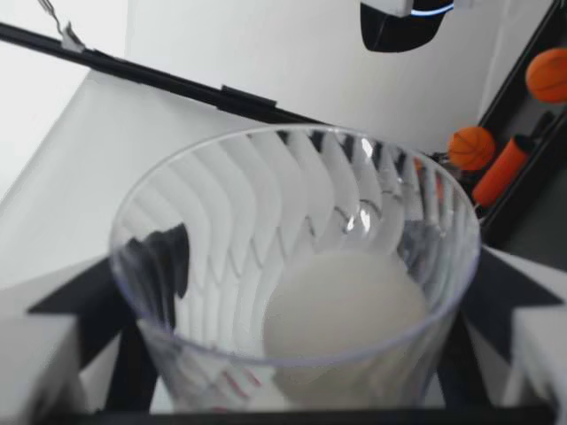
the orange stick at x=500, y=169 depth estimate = 731 mm
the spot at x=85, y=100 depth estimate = 772 mm
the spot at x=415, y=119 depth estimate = 890 mm
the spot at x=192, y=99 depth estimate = 833 mm
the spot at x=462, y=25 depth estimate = 846 mm
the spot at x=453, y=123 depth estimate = 898 mm
